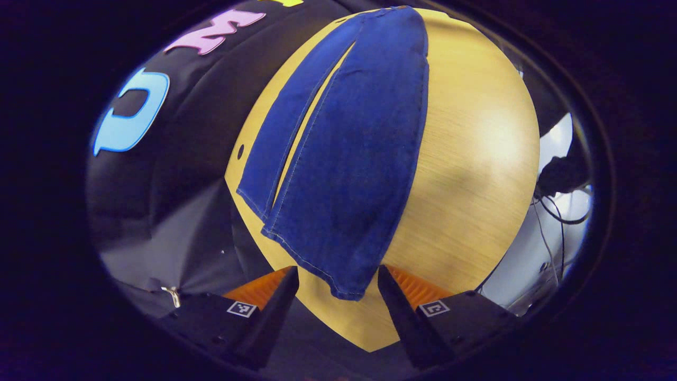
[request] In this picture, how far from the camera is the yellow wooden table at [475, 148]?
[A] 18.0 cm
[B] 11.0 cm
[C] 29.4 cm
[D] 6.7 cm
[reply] B
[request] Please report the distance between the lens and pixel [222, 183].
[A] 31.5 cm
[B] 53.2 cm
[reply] B
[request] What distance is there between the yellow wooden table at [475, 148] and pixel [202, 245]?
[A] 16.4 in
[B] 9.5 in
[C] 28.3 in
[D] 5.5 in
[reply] C
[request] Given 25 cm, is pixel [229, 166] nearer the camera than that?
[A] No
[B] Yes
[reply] A
